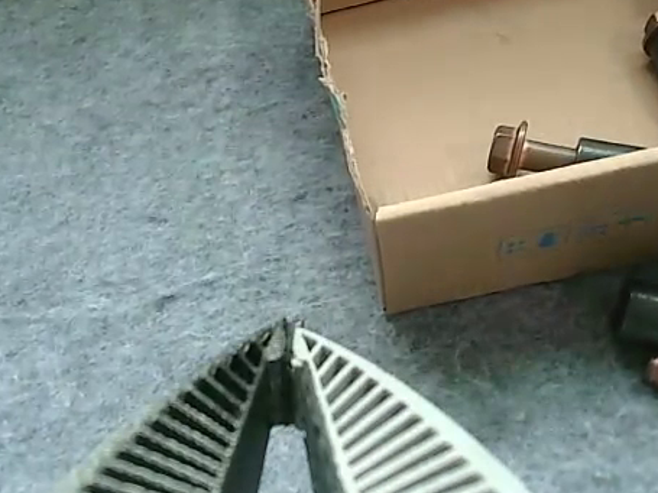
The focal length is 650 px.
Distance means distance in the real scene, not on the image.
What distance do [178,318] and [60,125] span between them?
0.115 m

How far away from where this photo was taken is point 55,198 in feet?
0.816

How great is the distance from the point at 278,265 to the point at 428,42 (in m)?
0.114

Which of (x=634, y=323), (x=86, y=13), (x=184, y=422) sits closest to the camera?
(x=184, y=422)

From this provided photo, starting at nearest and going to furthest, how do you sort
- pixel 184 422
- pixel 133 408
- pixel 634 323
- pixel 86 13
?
pixel 184 422 < pixel 634 323 < pixel 133 408 < pixel 86 13

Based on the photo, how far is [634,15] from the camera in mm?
252

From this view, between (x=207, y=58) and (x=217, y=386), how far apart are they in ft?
0.670

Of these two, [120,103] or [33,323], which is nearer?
[33,323]

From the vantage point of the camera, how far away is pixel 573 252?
0.183 metres

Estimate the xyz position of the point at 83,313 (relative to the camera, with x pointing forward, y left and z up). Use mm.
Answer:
(218, 82, -22)

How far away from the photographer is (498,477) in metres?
0.087

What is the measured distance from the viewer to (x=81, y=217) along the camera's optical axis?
242 mm

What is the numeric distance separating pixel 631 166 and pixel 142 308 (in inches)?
5.97

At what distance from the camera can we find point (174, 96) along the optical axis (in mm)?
271

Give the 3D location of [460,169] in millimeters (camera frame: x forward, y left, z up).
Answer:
(224, -45, 26)

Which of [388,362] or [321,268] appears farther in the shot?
[321,268]

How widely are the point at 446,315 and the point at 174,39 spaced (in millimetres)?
182

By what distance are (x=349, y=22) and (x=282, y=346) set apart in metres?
0.188

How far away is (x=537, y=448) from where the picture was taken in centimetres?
17.2

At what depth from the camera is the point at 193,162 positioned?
248mm

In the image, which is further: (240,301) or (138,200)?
(138,200)

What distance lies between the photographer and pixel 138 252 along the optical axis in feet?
0.751

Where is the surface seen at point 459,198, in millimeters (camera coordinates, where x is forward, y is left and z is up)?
(155, -31, 11)
